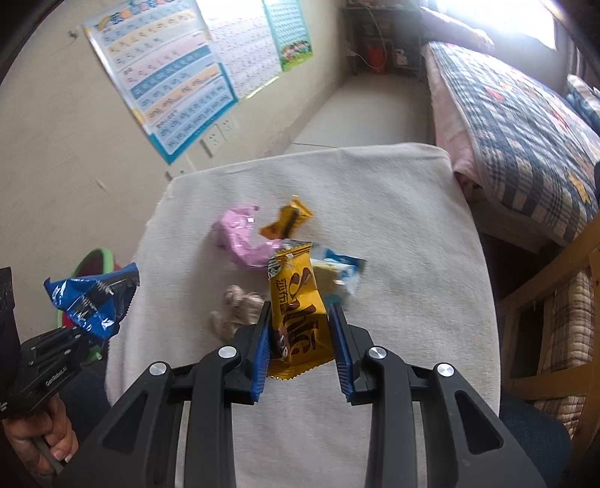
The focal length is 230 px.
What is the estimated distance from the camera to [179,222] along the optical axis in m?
0.355

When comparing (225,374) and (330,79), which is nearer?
(225,374)

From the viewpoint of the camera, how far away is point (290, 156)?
375 mm

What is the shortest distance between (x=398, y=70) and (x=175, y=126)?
2053mm

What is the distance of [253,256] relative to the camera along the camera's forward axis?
0.750ft

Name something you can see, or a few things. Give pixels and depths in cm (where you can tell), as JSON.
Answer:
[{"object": "pink wrapper", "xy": [240, 240], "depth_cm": 24.6}, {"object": "checked quilt", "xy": [525, 143]}, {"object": "crumpled brownish paper wad", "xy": [236, 308], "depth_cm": 20.2}, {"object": "yellow snack packet", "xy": [296, 312], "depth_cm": 10.5}, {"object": "small orange wrapper", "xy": [288, 220], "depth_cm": 25.2}]

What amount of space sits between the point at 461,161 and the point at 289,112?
1.061 m

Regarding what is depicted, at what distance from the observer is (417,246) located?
0.247m

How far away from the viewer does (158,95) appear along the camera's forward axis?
459mm

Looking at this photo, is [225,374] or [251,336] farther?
[251,336]

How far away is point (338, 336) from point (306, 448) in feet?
0.566

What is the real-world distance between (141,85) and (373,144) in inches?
41.40

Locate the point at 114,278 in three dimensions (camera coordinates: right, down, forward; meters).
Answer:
(-0.155, 0.021, 0.144)

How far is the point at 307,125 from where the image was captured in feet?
4.073

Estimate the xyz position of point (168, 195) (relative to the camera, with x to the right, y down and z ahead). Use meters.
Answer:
(-0.270, -0.119, 0.405)

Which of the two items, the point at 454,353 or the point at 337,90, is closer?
the point at 454,353

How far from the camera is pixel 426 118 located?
109.7 cm

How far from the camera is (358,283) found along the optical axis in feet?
0.792
